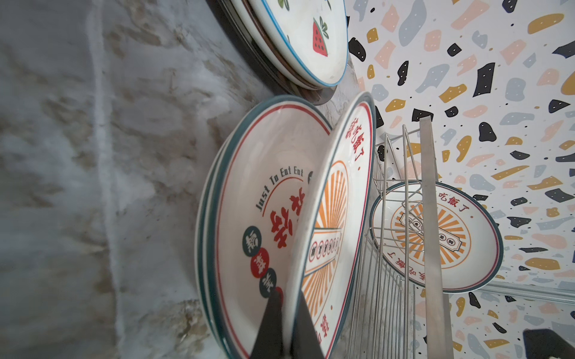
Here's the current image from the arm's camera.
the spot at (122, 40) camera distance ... 10.4 centimeters
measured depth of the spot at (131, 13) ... 10.8 centimeters
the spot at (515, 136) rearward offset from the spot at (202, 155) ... 27.5 centimeters
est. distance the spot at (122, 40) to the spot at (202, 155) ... 6.6 centimeters
